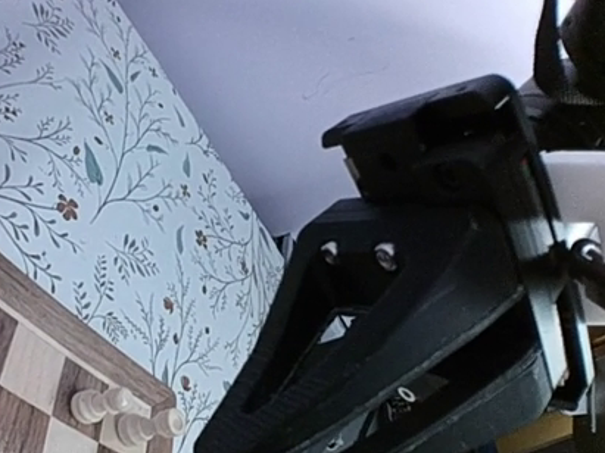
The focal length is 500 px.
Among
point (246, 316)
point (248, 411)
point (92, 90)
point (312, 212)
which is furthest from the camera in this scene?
point (312, 212)

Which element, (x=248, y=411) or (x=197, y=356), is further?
(x=197, y=356)

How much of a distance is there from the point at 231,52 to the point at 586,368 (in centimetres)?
48.0

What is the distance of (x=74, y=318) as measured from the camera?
0.216m

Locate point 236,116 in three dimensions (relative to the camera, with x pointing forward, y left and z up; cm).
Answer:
(56.5, 7.5, 12.6)

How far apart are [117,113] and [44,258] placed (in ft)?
0.551

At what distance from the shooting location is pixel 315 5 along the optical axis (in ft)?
1.638

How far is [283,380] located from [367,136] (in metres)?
0.065

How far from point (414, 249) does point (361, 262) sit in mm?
20

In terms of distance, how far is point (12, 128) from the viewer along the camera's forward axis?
25.3 centimetres

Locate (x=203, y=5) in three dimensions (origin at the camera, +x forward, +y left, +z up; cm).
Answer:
(49.1, 9.9, 23.6)

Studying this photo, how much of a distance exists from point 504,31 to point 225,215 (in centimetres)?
37.4

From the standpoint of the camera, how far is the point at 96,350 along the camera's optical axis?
22.2 cm

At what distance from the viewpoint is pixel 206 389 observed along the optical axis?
0.346m

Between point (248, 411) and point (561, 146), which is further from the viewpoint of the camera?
point (561, 146)

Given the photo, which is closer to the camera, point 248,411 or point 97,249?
point 248,411

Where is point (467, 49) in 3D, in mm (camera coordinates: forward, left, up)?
(528, -190, 199)

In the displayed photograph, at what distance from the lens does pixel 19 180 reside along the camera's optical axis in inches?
9.69

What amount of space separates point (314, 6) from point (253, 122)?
15.2 cm

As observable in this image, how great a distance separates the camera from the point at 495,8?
1.632ft

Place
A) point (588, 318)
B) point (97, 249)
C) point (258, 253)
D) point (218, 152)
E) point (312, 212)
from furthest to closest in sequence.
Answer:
1. point (312, 212)
2. point (218, 152)
3. point (258, 253)
4. point (97, 249)
5. point (588, 318)

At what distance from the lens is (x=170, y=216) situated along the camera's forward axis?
39.4 centimetres

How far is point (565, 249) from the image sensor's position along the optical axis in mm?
117
